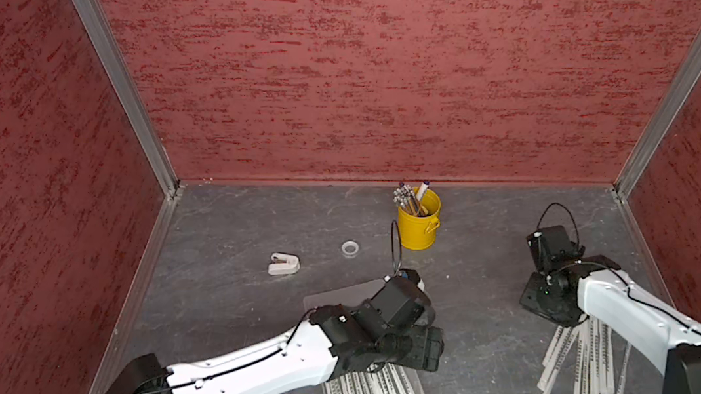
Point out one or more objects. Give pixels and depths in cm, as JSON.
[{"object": "white plastic clip", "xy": [280, 264], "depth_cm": 105.4}, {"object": "yellow metal cup", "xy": [415, 231], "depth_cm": 106.0}]
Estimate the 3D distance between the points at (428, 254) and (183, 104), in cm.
65.7
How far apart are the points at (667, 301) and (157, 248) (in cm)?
119.6
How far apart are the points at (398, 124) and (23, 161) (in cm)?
72.5
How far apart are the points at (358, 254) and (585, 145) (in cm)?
62.8
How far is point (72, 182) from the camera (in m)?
0.87
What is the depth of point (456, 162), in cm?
121.7
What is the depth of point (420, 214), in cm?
103.3
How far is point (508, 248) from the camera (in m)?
1.11
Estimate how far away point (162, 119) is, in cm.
111.7
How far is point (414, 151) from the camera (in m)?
1.20
